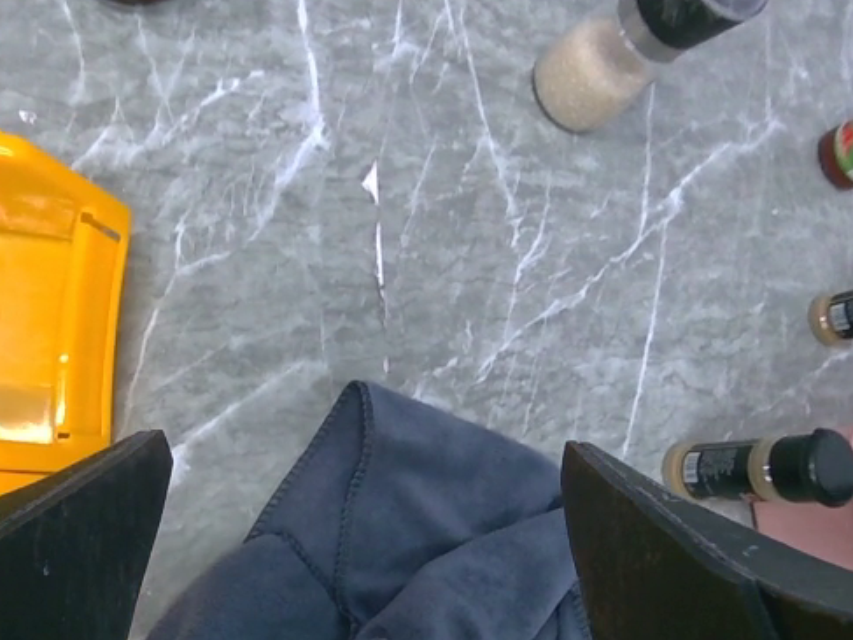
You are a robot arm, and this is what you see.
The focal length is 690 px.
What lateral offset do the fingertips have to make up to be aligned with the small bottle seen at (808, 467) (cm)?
In the left-right direction, the small bottle seen at (808, 467) is displaced from the claw by 21.8 centimetres to the right.

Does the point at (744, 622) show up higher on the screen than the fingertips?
No.

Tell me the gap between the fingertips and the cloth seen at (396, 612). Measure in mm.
The straight-line distance between the gripper tips and the cloth seen at (396, 612) is 188 millimetres.

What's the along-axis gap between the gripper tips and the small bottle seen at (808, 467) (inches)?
In the pointing direction, the distance still to close between the jaws and the small bottle seen at (808, 467) is 4.2 inches.

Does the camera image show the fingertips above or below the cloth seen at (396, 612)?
In the camera image, the fingertips are above the cloth seen at (396, 612).

